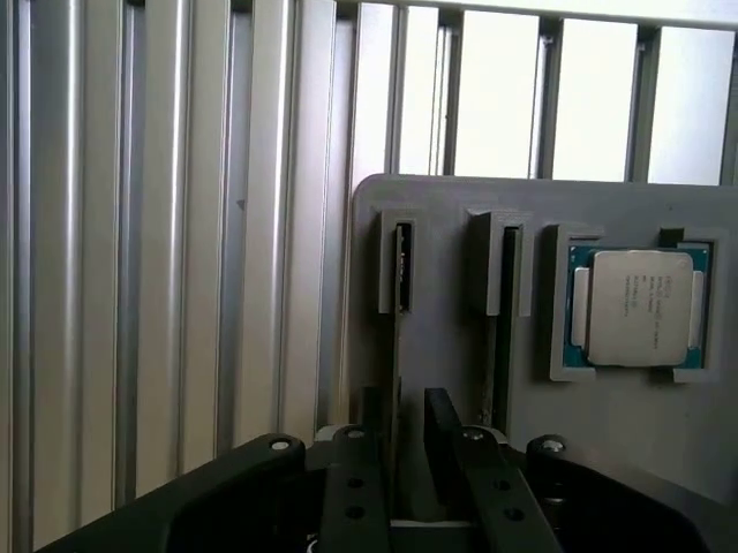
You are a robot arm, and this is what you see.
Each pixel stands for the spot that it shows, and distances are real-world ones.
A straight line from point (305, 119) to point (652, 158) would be 14.0cm long.
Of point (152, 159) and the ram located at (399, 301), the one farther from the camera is point (152, 159).
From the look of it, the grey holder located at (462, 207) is 17.3cm from the camera.
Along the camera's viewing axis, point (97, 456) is 18.3cm out.
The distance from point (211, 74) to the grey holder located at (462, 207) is 11.1cm.
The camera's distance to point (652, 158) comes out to 18.2cm.
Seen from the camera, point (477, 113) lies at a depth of 17.9cm.
